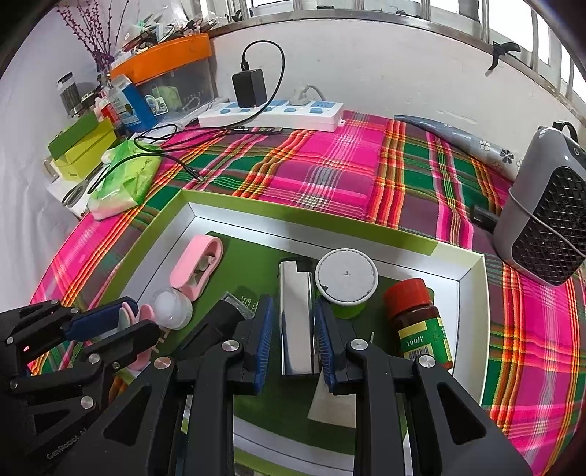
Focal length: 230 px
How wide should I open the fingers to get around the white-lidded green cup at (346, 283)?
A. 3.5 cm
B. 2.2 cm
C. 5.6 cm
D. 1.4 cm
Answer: A
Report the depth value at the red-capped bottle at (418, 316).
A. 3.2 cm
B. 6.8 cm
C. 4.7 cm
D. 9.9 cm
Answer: D
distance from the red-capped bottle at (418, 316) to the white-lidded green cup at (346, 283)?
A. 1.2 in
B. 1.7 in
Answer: B
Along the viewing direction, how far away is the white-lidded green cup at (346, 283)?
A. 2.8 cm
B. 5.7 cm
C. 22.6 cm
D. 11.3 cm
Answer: D
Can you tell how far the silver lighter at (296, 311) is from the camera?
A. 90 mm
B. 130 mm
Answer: B
